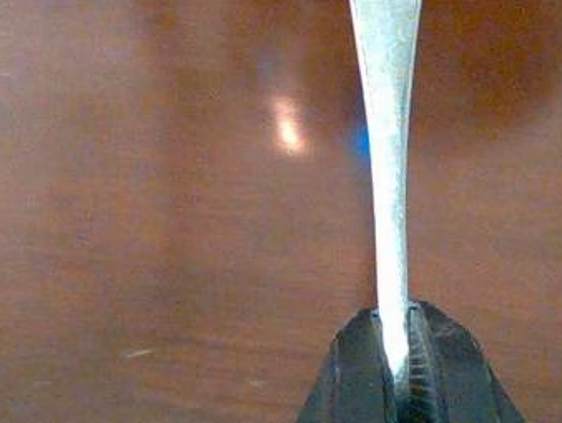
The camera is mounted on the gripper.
Could you estimate how far the surface at column 263, row 220 is from the camera?
That's 0.183 metres.
Could you estimate how far the surface at column 122, row 185 is from the camera?
That's 0.194 metres.
Could you estimate how far the silver metal utensil located at column 384, row 49 is from the camera?
That's 0.113 metres.
Could you estimate how far the surface at column 190, row 278 is from the camera?
That's 0.172 metres.
Could you estimate how far the surface at column 107, row 395 is from the camera?
That's 0.153 metres.
